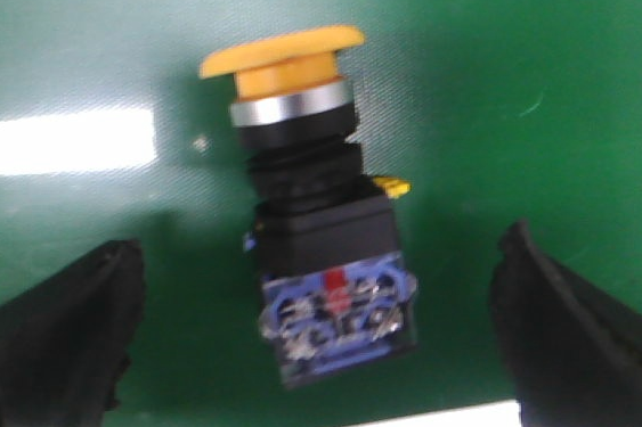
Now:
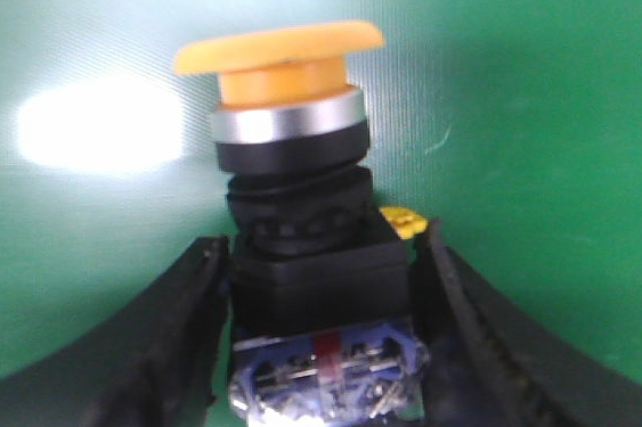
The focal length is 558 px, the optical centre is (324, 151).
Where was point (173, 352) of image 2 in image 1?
on the gripper
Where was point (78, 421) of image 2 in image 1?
on the gripper
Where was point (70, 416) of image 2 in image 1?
on the gripper
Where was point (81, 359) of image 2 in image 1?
on the gripper
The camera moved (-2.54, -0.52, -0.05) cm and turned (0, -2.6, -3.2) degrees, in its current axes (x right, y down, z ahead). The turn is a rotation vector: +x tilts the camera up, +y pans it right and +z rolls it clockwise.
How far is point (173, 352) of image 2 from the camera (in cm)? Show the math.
Same point in image 1: it moves with the camera, so can't triangulate
Depth: about 8.7 cm
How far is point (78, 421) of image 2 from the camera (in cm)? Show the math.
Same point in image 1: it moves with the camera, so can't triangulate
Depth: about 6.0 cm
